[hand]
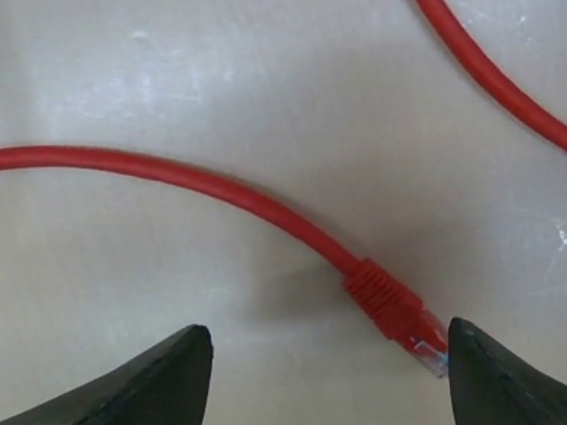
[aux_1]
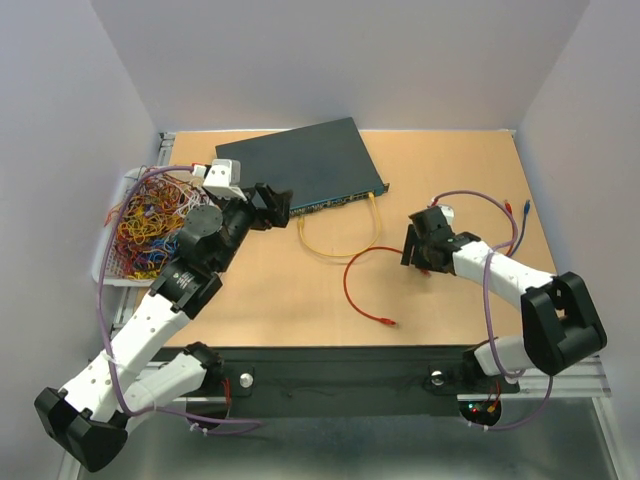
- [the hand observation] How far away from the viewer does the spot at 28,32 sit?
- Roughly 17.5 centimeters from the viewpoint.
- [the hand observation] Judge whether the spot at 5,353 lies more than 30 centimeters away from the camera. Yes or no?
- no
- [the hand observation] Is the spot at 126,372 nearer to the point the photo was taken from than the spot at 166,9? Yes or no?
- yes
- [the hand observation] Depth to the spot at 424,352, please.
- 17.3 centimeters from the camera.
